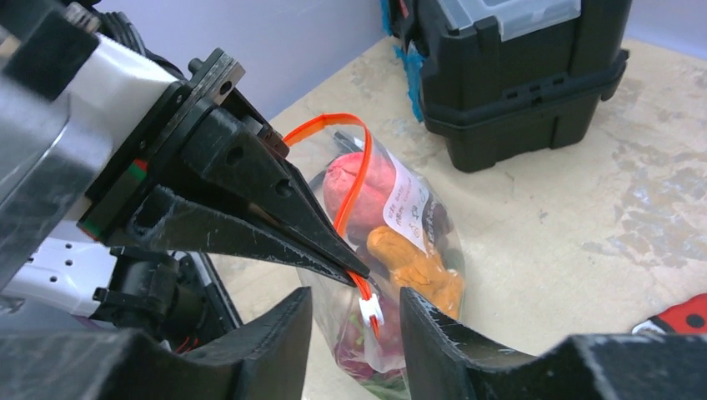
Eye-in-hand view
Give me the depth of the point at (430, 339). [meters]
0.085
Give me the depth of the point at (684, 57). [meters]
0.502
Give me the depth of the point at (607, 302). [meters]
0.365
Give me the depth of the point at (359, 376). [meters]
0.262
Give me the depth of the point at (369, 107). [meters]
0.631
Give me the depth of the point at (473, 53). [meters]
0.344
